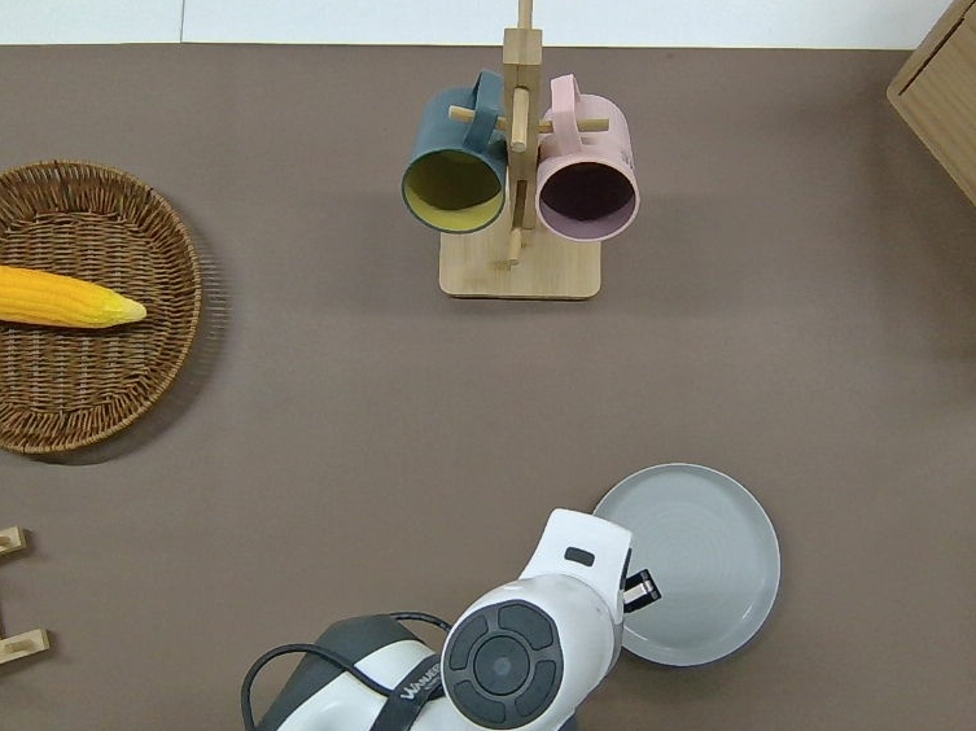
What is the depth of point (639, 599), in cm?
76.1
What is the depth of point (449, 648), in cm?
51.8
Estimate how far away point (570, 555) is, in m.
0.657
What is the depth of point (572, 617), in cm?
54.3
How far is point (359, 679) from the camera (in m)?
0.563
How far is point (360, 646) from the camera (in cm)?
57.6
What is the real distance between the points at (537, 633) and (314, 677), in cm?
15.2
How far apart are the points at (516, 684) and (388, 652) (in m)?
0.114
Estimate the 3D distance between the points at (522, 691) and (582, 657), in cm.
4.7
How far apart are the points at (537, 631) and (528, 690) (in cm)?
3.2
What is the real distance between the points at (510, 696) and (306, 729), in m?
0.130
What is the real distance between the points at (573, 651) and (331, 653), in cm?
16.0
